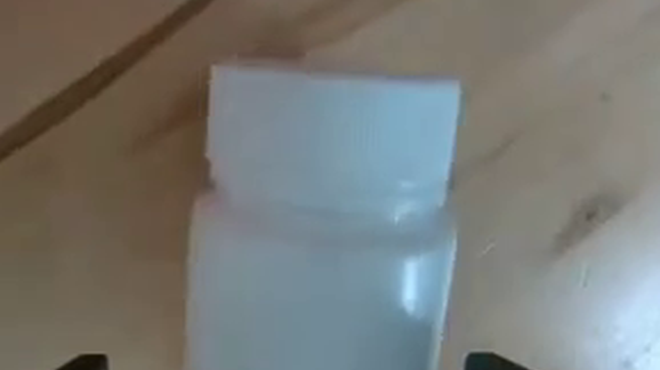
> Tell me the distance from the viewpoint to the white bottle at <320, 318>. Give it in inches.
About 3.9 inches.
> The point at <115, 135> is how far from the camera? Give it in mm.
About 118 millimetres.
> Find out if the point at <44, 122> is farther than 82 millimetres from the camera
Yes.
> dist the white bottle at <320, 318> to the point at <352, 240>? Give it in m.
About 0.011 metres.
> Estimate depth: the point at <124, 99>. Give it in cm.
About 11.8 centimetres.
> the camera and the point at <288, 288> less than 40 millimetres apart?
No.
